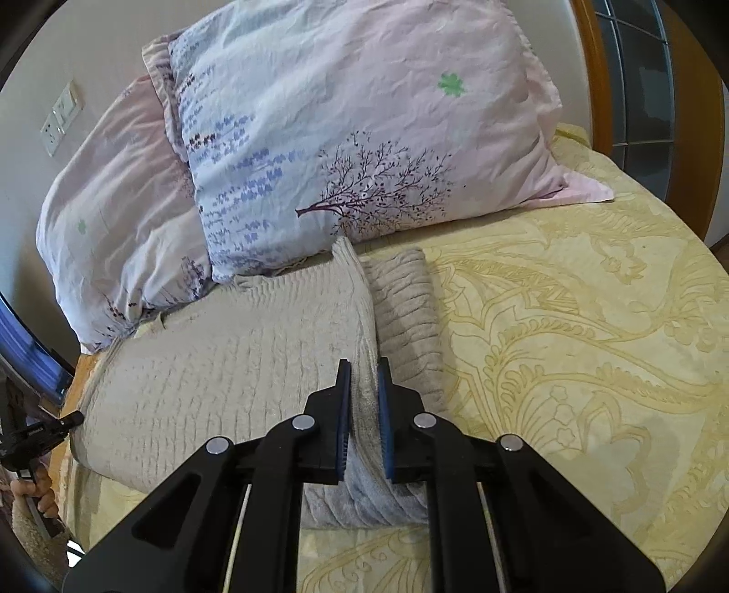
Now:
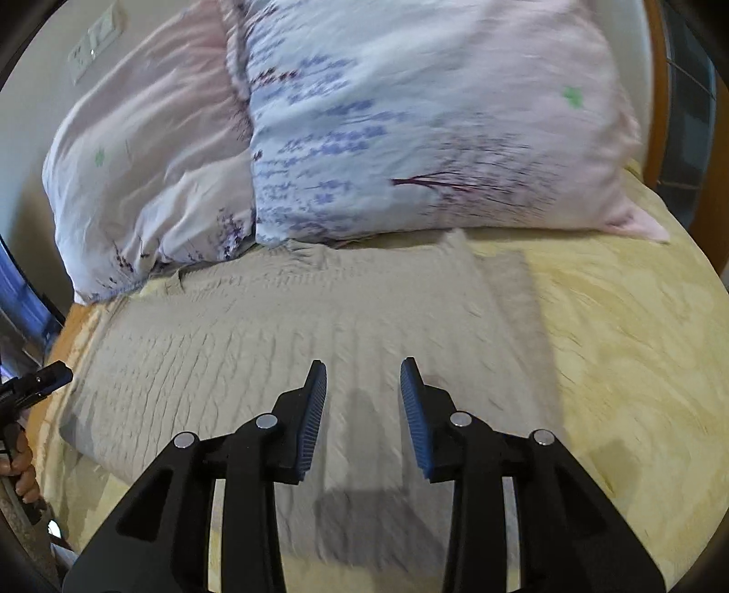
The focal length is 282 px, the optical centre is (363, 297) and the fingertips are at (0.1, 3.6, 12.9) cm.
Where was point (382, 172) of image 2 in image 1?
[288, 207]
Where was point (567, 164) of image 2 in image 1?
[453, 152]
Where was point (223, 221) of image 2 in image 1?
[186, 268]
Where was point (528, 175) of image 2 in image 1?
[414, 175]
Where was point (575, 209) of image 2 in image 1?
[480, 193]
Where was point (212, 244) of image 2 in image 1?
[182, 288]
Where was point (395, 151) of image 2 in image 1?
[294, 187]
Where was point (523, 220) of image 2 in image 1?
[427, 217]
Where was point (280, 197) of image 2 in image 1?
[221, 242]
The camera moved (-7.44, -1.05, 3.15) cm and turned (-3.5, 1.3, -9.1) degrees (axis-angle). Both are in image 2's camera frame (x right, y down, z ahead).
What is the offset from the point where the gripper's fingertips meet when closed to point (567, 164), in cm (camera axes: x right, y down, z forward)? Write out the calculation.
Match in image 1: (453, 152)
Lens distortion: too large to triangulate
Depth by eye ≈ 16.4 cm
Right of the camera ≈ 16.4 cm
Down from the camera ≈ -10.7 cm
From the fingertips = (right, down, depth) − fingertips = (16.4, -10.7, 16.4) − (0.1, 3.6, 12.9) = (16.3, -14.3, 3.5) cm
Between the fingers? no
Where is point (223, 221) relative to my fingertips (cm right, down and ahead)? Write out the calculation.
Match in image 1: (186, 268)
Lens distortion: too large to triangulate
Depth by eye ≈ 27.7 cm
Right of the camera ≈ -15.6 cm
Down from the camera ≈ -8.3 cm
From the fingertips = (right, down, depth) − fingertips = (-15.6, -8.3, 27.7) − (0.1, 3.6, 12.9) = (-15.7, -11.9, 14.8) cm
Between the fingers? no
